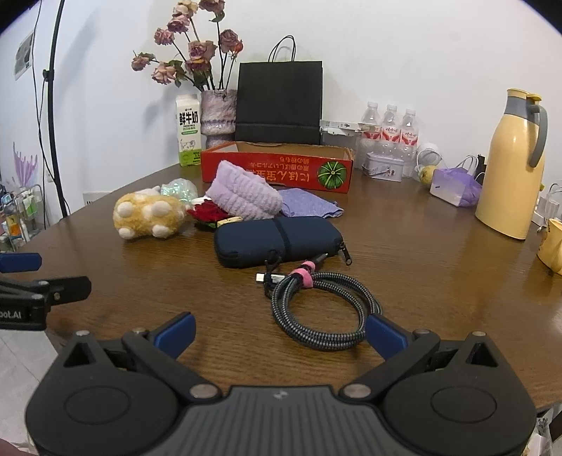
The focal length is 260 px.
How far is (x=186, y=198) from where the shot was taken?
0.368 meters

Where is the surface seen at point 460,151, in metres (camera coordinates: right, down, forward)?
(0.608, -0.349, 0.685)

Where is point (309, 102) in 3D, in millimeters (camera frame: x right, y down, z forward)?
(78, -421, 638)

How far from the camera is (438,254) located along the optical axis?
31.0 centimetres

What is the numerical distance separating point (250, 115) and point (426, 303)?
0.698 metres

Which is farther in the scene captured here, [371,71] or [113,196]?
[371,71]

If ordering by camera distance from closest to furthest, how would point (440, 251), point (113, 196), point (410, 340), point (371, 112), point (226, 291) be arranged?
point (410, 340) → point (226, 291) → point (440, 251) → point (113, 196) → point (371, 112)

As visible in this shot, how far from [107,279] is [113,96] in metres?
1.089

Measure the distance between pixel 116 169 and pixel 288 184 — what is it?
3.117 ft

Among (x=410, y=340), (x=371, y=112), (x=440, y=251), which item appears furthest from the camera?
(x=371, y=112)

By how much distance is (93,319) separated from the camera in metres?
0.186

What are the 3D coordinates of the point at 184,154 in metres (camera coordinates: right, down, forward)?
(-0.304, -0.310, 0.737)

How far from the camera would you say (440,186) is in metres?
0.548

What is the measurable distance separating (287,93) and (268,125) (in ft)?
0.374

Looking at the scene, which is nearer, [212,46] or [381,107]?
[212,46]

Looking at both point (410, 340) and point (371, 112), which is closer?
point (410, 340)

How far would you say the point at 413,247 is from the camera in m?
0.324

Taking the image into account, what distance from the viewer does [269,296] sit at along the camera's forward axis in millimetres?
227

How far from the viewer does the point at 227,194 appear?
0.317 m

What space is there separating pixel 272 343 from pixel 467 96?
0.950m

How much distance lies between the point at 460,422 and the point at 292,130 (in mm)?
759

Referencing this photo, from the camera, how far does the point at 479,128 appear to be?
2.042 ft

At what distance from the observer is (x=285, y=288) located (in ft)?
0.721
